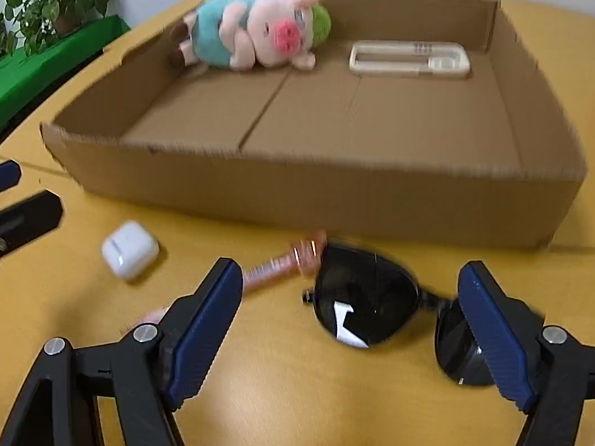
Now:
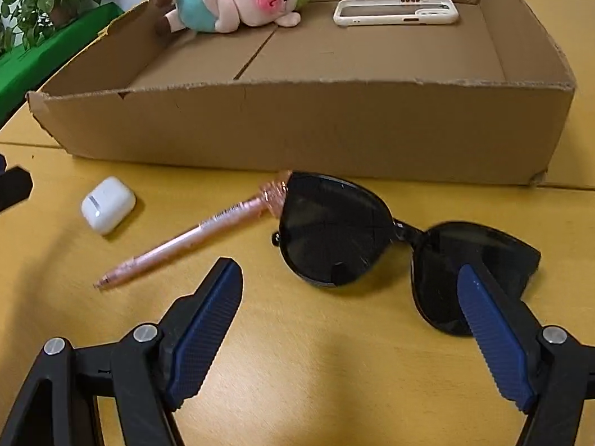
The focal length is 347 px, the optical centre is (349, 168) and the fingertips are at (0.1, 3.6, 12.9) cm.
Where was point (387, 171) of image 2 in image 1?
[406, 233]
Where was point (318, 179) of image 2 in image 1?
[352, 251]
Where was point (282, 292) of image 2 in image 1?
[313, 348]
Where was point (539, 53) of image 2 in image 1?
[554, 134]
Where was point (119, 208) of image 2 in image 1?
[144, 255]
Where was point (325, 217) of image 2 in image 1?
[355, 282]
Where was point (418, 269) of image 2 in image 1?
[440, 332]
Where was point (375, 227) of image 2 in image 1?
[401, 293]
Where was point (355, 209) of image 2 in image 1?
[384, 277]
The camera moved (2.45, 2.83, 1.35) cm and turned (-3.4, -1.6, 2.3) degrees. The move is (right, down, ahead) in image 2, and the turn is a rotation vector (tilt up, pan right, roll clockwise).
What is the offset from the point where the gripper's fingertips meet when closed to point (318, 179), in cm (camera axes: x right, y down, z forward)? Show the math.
Match in image 1: (352, 251)
Lens distortion: small
With the camera's turn undone = (352, 251) rotated by (3.4, 1.6, -2.3) degrees = (364, 229)
Parallax in y = 229 − 179 = 50 px
Pixels from centre = 229 − 168 = 61 px
Depth = (focal length × move down − pixels from centre × move ahead) / parallax = (347 × 2.83 − 61 × 1.35) / 50 = (982.01 − 82.35) / 50 = 899.66 / 50 = 18.0 cm
Right of the camera = (x − centre x) × depth / focal length = (318 − 349) × 18.0 / 347 = -1.6 cm
Down from the camera = (y − centre y) × depth / focal length = (179 − 168) × 18.0 / 347 = 0.6 cm
Offset = (right, down, depth) − fingertips = (-1.6, 0.6, 18.0) − (0.1, 3.6, 12.9) = (-1.7, -3.0, 5.1) cm
Would the fingertips close on that exact spot? no
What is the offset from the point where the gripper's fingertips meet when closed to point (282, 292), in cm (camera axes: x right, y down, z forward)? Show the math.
Match in image 1: (313, 348)
Lens distortion: large, but it mostly cancels out here
With the camera's turn undone = (313, 348) rotated by (3.4, 1.6, -2.3) degrees = (330, 323)
Parallax in x = 330 − 282 = 48 px
Pixels from centre = 330 − 349 = -19 px
Depth = (focal length × move right − pixels from centre × move ahead) / parallax = (347 × 2.45 − (-19) × 1.35) / 48 = (850.15 − (-25.65)) / 48 = 875.8 / 48 = 18.2 cm
Right of the camera ≈ -3.7 cm
Down from the camera ≈ 7.0 cm
Offset = (right, down, depth) − fingertips = (-3.7, 7.0, 18.2) − (0.1, 3.6, 12.9) = (-3.8, 3.4, 5.3) cm
Would the fingertips close on that exact spot? no
